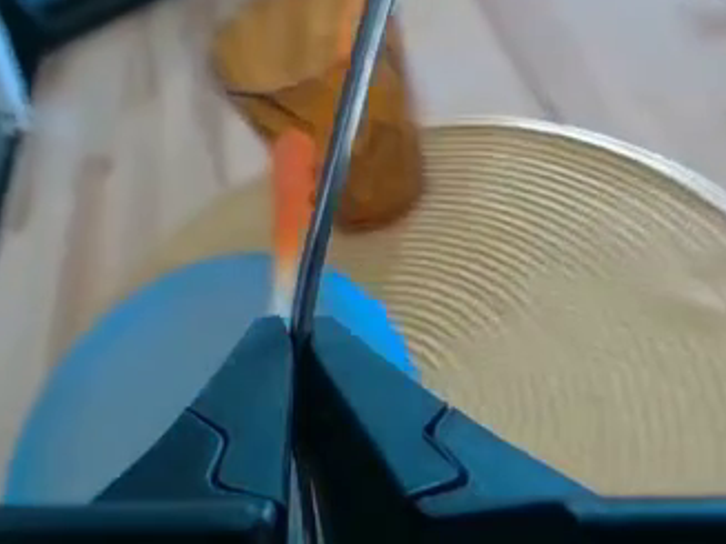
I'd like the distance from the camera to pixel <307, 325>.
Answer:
around 10.2 centimetres
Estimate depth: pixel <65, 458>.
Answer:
around 30.2 centimetres
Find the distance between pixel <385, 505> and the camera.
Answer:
around 7.0 centimetres
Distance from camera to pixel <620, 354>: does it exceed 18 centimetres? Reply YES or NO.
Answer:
YES
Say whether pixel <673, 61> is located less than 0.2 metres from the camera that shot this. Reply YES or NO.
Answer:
NO
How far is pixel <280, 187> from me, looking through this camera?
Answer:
around 28.2 centimetres
